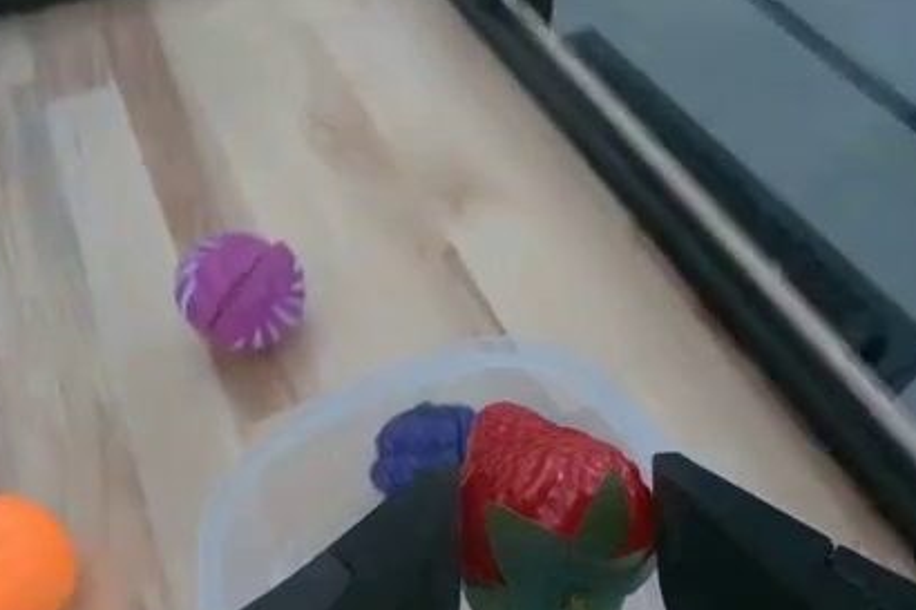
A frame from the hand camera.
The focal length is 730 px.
Seen from the wrist camera, the red strawberry at (544,494) is offset from the fingertips by 0.3 centimetres to the left.
